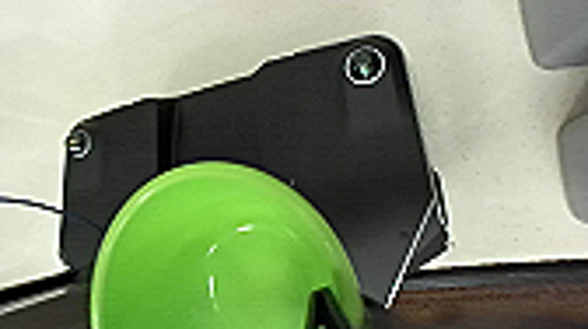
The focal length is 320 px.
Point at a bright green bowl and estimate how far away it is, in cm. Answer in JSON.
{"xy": [222, 257], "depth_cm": 17.1}
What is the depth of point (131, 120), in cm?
58.1
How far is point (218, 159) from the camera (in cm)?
53.8
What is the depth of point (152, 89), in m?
0.92
